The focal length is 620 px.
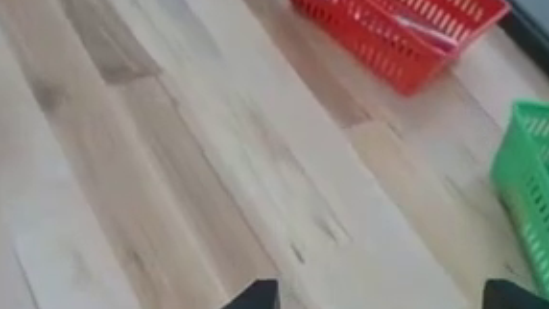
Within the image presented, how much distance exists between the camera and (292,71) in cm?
46.0

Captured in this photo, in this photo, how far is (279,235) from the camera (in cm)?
36.7

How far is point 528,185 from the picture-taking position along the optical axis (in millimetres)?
393

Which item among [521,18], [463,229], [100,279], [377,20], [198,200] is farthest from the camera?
[521,18]

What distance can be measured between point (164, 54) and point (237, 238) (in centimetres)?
15.1

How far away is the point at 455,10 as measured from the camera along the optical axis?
20.14 inches

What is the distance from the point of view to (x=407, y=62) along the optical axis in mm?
453

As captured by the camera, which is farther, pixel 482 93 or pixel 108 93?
pixel 482 93

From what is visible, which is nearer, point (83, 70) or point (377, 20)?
point (83, 70)

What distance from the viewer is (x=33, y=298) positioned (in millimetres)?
312

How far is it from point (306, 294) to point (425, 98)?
20.4 centimetres

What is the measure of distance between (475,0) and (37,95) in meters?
0.336

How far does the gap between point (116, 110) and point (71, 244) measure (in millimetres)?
99

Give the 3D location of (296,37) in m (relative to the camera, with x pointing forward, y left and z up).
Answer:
(0.485, -0.018, 0.089)

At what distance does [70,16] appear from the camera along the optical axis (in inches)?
17.33

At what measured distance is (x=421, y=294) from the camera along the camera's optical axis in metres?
0.364

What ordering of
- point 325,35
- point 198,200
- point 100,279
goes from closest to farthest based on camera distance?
point 100,279 < point 198,200 < point 325,35

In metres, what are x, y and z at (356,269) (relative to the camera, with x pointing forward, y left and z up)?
(0.365, -0.049, -0.069)

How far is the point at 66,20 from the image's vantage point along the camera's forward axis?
1.438 ft

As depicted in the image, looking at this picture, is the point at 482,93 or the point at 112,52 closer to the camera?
the point at 112,52

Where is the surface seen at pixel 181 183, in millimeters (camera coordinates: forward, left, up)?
(375, 55, -18)

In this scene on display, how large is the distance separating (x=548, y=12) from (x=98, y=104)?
7.554 ft

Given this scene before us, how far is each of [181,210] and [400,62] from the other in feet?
0.657
